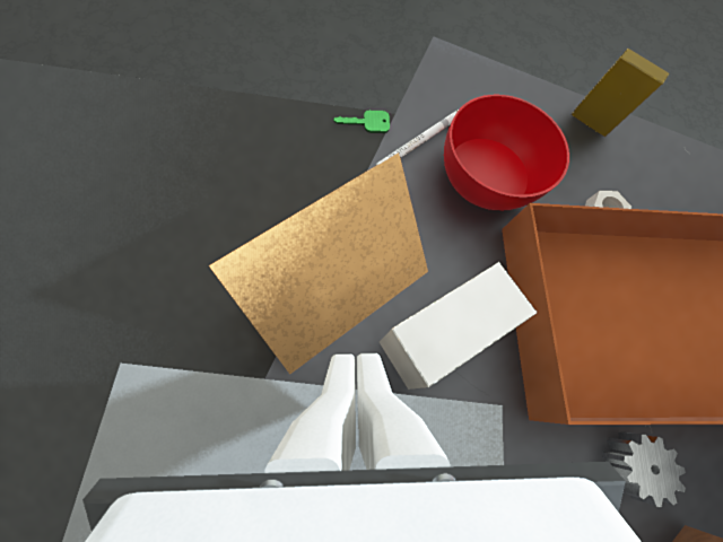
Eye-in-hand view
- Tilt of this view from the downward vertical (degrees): 20°
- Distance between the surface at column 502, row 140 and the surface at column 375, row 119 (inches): 5.1 inches
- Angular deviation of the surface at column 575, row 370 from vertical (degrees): 90°
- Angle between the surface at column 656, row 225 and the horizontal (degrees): 90°
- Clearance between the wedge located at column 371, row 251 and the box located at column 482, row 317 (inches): 0.8 inches
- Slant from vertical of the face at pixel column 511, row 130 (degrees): 23°
